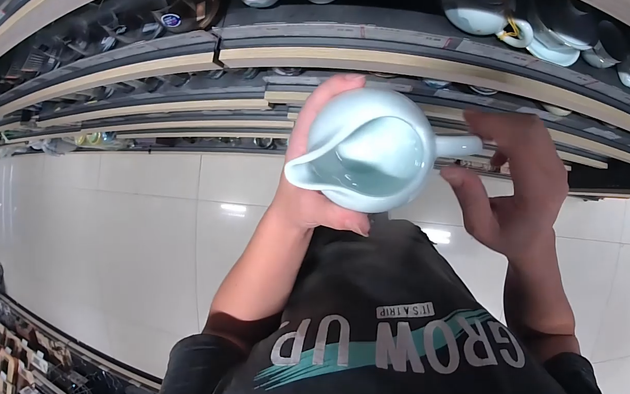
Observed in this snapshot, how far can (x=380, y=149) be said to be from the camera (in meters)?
0.23

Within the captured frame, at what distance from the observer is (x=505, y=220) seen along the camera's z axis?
194 mm

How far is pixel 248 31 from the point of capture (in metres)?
0.35

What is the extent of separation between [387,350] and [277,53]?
34.0cm

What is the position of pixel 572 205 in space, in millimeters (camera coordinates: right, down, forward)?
(1252, 19, 1177)

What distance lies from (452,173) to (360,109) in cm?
7.3

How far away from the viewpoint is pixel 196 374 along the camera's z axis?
24.1 centimetres

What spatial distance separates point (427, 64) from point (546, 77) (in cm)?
16.1

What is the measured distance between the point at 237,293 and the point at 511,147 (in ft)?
1.01

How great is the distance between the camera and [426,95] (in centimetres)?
50.5

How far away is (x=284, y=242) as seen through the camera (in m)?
0.30

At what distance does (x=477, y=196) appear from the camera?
0.635 feet

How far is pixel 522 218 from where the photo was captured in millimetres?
180

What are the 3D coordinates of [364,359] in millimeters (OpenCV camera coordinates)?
(35, 121, 211)

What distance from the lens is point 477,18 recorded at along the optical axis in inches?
10.37

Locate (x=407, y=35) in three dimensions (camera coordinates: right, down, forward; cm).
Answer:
(9.5, -17.8, 30.3)

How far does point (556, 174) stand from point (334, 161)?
16.5 centimetres
